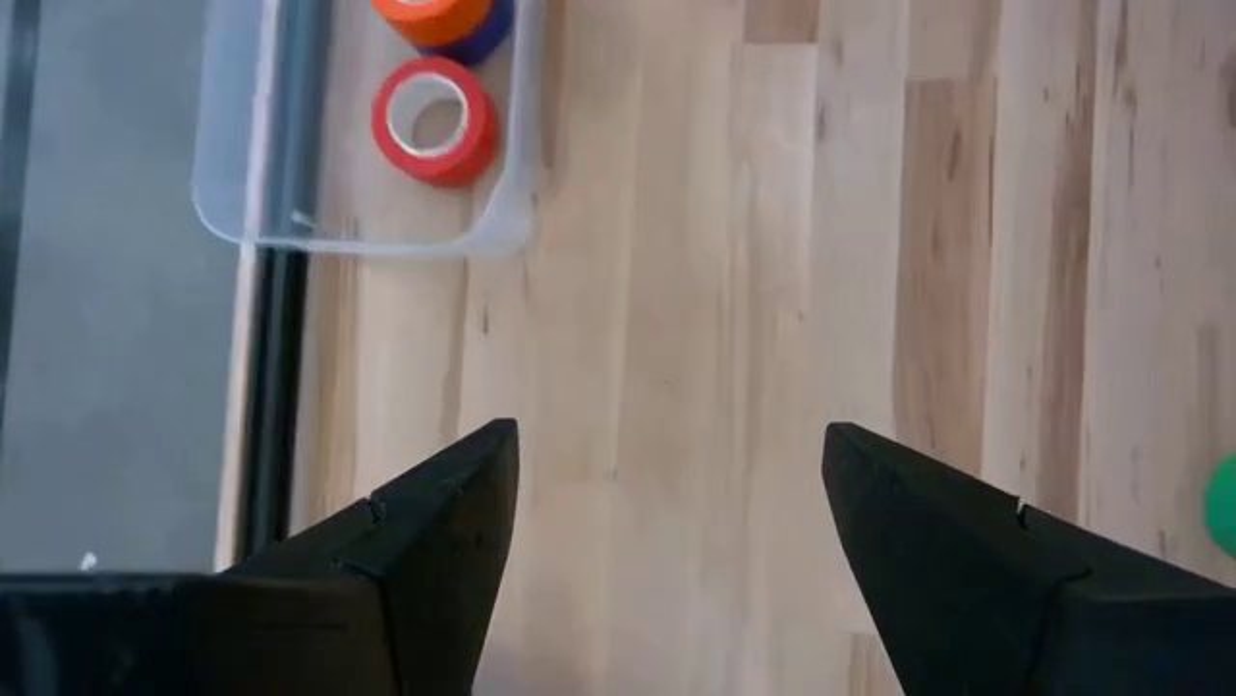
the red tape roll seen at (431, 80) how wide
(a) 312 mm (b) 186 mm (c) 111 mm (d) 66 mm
d

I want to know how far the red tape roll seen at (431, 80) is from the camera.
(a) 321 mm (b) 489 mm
a

